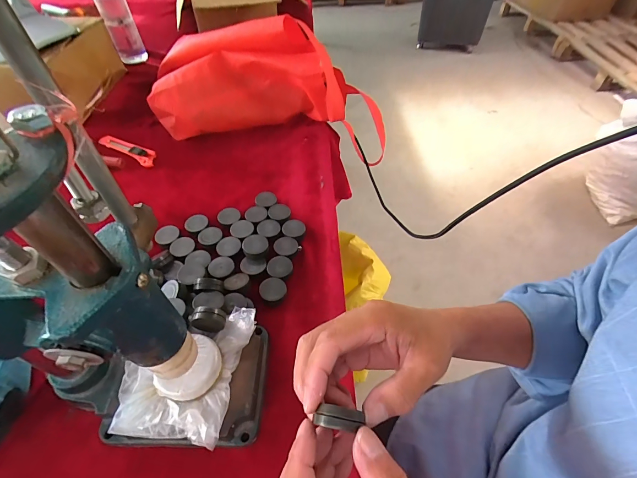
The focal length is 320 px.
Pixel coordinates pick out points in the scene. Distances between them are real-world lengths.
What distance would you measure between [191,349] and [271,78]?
18.95 inches

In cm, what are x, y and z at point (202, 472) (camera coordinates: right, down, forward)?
(-10.5, 21.2, 28.6)

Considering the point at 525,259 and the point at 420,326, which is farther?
the point at 525,259

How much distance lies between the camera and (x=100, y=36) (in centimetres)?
64.1

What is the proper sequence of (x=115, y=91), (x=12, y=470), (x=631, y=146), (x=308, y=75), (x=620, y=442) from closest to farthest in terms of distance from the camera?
(x=620, y=442)
(x=12, y=470)
(x=308, y=75)
(x=115, y=91)
(x=631, y=146)

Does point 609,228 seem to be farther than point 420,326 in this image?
Yes

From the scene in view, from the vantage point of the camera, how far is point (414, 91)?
1994 mm

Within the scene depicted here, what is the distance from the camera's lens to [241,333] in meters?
0.321

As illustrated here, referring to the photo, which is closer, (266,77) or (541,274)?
(266,77)

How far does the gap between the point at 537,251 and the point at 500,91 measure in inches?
48.85

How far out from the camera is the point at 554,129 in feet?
5.770

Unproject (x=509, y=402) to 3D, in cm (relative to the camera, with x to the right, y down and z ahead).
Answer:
(23.8, 20.4, 39.5)

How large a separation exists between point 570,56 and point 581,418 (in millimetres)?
2747

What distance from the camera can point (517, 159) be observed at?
66.70 inches

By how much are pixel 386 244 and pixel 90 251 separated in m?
1.177

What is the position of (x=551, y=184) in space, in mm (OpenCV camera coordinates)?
(1079, -251, 1466)

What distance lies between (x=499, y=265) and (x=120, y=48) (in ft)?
4.554

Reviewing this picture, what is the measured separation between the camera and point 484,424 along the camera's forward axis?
0.391m

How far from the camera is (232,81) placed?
56.1cm

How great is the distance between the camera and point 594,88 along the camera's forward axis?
6.172 feet

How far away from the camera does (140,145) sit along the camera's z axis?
0.557 metres

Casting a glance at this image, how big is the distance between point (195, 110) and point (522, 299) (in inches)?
21.98

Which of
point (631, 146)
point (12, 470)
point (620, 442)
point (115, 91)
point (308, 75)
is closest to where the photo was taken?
point (620, 442)
